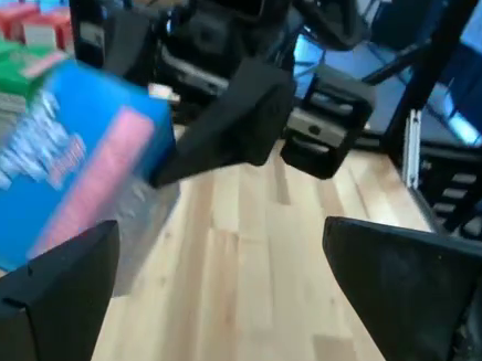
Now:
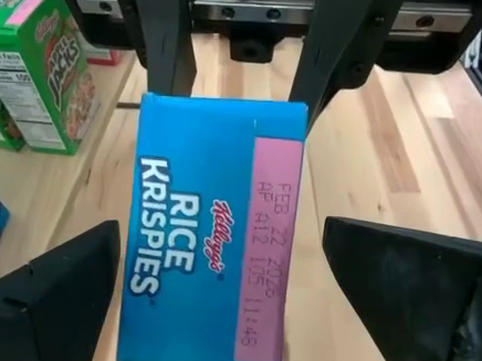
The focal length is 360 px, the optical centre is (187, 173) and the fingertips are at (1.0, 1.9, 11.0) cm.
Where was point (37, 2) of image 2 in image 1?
[51, 63]
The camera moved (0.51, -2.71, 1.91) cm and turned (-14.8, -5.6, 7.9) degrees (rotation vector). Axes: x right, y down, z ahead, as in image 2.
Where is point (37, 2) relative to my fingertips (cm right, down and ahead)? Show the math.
In image 1: (51, 63)
Lens distortion: small
Corrected for the turn = (51, 63) rotated by (14.8, 5.6, -7.9) degrees = (56, -23)
Parallax in y = -23 - 2 = -25 px
Pixels from centre = -23 - 173 = -196 px
Depth = (focal length * move down - pixels from centre * move ahead) / parallax = (360 * (-2.71) - (-196) * 1.91) / (-25) = (-975.6 - (-374.36)) / (-25) = -601.24 / (-25) = 24.0 cm
Right of the camera ≈ -10.2 cm
Down from the camera ≈ -11.6 cm
From the fingertips = (right, down, depth) - fingertips = (-10.2, -11.6, 24.0) - (1.0, 1.9, 11.0) = (-11.2, -13.5, 13.0) cm
Would the fingertips close on that exact spot? no
